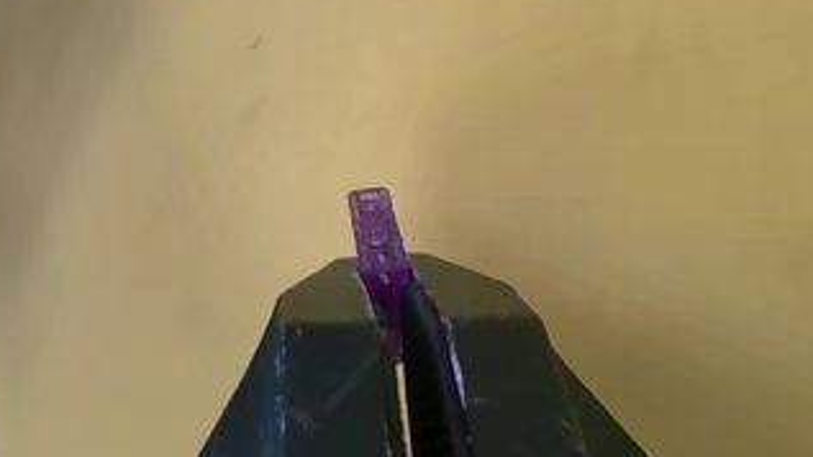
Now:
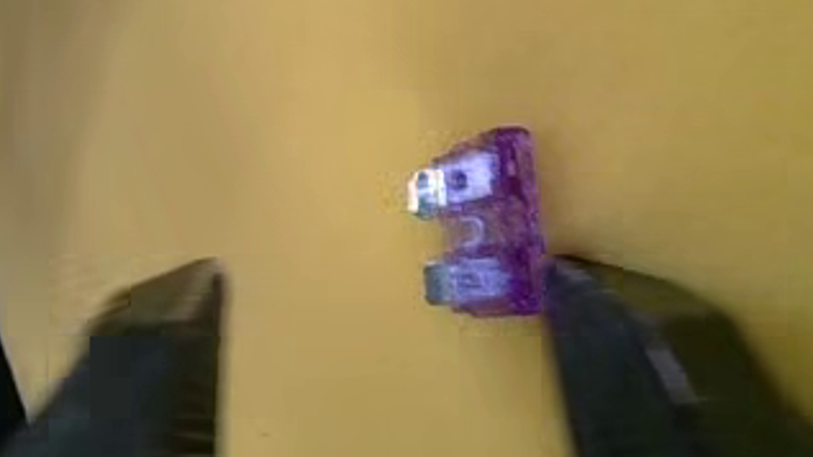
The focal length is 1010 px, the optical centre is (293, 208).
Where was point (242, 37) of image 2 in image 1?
[247, 191]
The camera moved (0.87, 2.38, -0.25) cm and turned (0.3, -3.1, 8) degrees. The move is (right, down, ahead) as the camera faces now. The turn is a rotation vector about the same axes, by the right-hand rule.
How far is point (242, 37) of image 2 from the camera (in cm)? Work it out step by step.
Same point in image 1: (247, 191)
Lens distortion: small
With the camera's turn undone = (247, 191) rotated by (-0.3, 3.1, -8) degrees = (300, 199)
Disparity in y = 199 - 37 = 162 px
Pixels from centre = 199 - 208 = -9 px
Depth = (focal length * move down - pixels from centre * move ahead) / disparity = (1010 * 2.38 - (-9) * (-0.25)) / 162 = (2403.8 - 2.25) / 162 = 2401.55 / 162 = 14.8 cm
